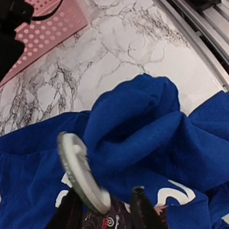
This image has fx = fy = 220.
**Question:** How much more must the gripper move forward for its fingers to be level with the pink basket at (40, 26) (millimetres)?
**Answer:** Something like 336 mm.

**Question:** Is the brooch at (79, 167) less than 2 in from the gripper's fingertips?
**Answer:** yes

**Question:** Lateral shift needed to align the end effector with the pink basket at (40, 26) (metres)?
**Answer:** Estimate: 0.125 m left.

